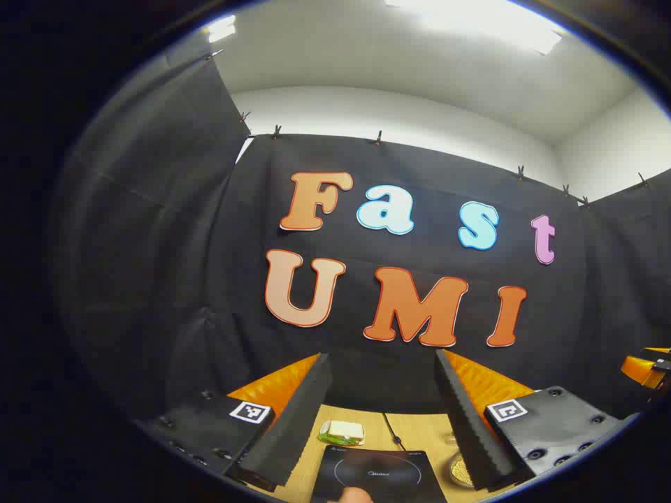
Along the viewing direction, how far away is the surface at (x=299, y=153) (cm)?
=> 104.3 cm
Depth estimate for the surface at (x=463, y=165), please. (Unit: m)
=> 0.882 m
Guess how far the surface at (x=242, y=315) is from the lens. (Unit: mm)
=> 827 mm
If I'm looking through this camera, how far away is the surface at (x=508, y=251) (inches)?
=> 27.8 in
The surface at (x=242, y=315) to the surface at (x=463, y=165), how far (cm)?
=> 125.5 cm
